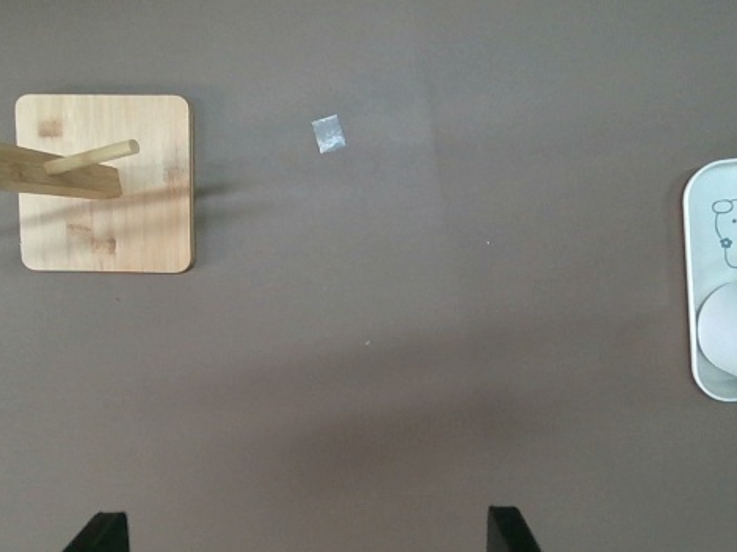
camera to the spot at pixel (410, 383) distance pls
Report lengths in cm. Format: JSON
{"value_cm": 57.0}
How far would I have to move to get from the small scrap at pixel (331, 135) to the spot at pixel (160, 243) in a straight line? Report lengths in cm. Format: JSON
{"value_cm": 18.5}
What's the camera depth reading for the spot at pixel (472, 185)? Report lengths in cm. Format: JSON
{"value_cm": 55.5}
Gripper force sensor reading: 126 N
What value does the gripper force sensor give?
126 N
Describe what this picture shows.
A grey-brown surface seen from above holds a wooden stand with a peg on the left, a small shiny scrap near the top, and a partly visible white tray with a round white object on the right, with two dark gripper tips at the bottom edge.
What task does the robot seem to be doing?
It isn't clear, as the gripper isn't holding anything in view, but it may be about to handle the items on the surface.
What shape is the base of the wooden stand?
Square with rounded corners
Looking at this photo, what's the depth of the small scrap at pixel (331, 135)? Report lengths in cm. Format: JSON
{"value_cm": 55.3}
